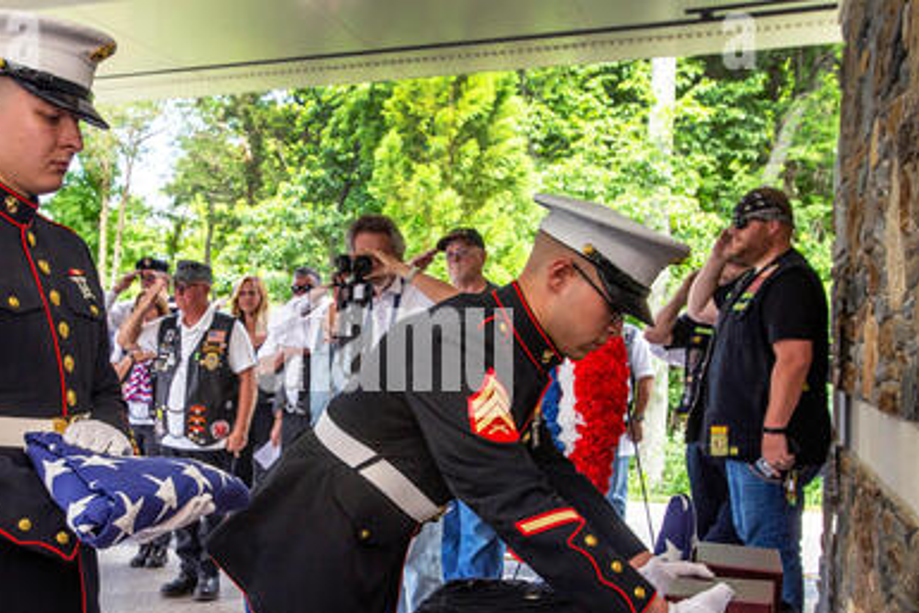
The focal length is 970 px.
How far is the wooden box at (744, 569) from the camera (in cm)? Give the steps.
Edge pixels: (696, 548), (782, 575)
Physical size: about 16.4 cm
Apparent size = sqrt((782 - 696)^2 + (575 - 548)^2) = 90 px
Distance from the camera = focal length * physical size / apparent size = 970 * 16.4 / 90 = 176.8 cm
